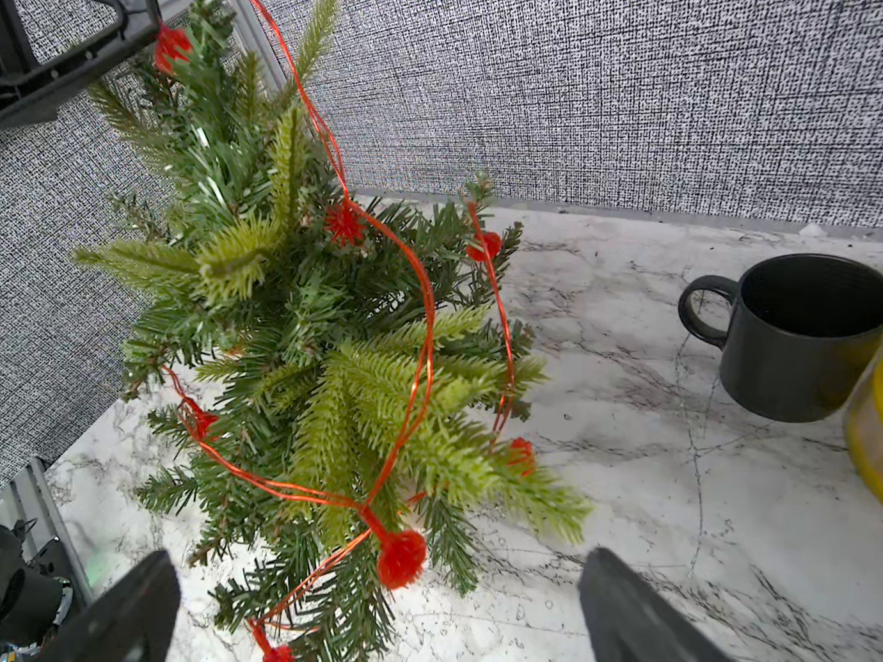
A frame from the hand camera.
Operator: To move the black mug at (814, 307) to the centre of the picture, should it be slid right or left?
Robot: Left.
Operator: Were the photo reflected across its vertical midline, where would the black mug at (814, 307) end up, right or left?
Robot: Left.
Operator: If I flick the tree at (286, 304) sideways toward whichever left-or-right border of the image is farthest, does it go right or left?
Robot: Right.
